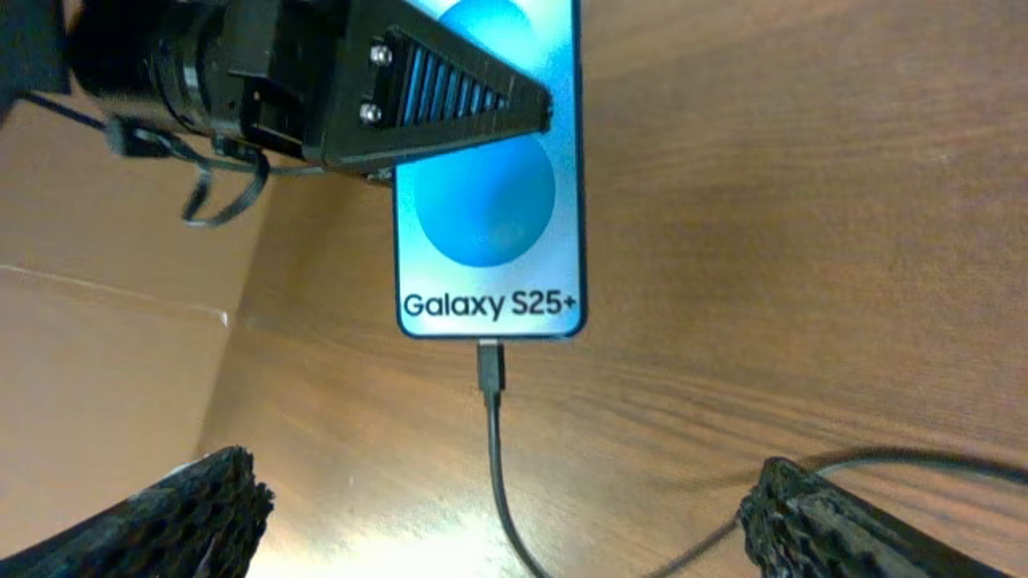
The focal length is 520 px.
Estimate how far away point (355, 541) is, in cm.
50.0
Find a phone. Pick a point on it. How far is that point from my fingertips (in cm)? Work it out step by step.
Where the fingertips would meet: pixel (508, 478), depth ≈ 9.5 cm
Phone: pixel (490, 206), depth ≈ 19.6 cm
Ahead = object depth - fingertip depth = 19.6 - 9.5 = 10.1 cm
Right of the fingertips ≈ -0.7 cm
Down from the fingertips ≈ -6.5 cm
Distance = sqrt(ahead^2 + right^2 + down^2) = sqrt(10.1^2 + (-0.7)^2 + (-6.5)^2) = 12.0 cm
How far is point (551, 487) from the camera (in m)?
0.367
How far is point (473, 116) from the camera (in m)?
0.183
